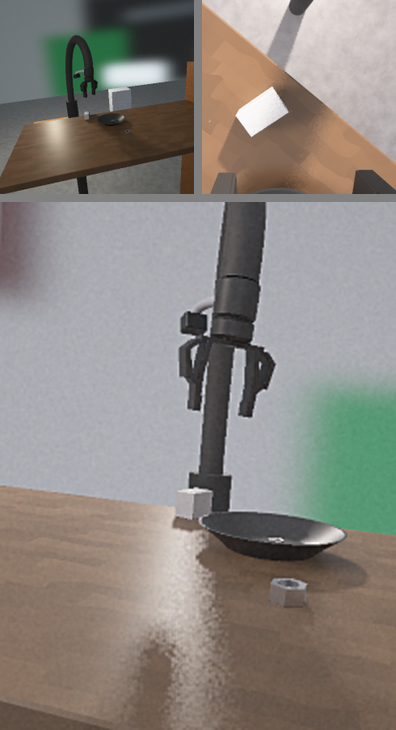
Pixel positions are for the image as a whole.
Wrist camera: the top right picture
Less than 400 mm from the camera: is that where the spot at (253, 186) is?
Yes.

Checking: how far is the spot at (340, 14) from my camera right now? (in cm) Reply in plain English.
From the lens, the spot at (340, 14) is about 119.4 cm away.

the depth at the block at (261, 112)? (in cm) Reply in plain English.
In camera coordinates, the block at (261, 112) has a depth of 21.5 cm.

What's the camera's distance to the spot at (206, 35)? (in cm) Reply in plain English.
The spot at (206, 35) lies at roughly 22.8 cm from the camera.

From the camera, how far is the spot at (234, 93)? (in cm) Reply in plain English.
Seen from the camera, the spot at (234, 93) lies at a depth of 24.2 cm.

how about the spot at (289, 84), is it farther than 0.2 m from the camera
Yes.

